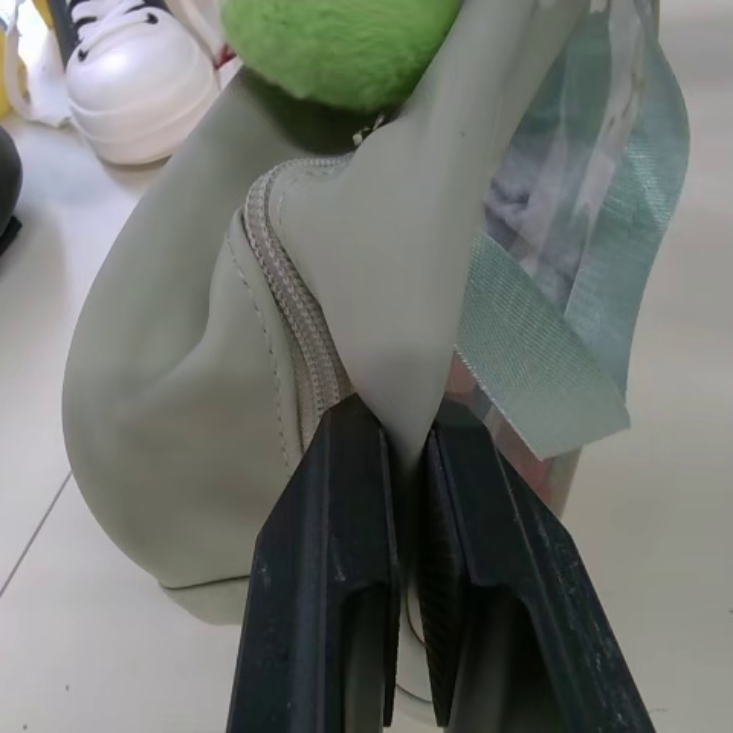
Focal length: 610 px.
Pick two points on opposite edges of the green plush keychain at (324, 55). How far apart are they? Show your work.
Actual size ~ 3.7 cm
Endpoints: (238, 55), (432, 55)
Size in pixels = 432 - 238 = 194 px
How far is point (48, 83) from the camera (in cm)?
50.8
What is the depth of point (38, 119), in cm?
49.3
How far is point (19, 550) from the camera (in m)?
0.265
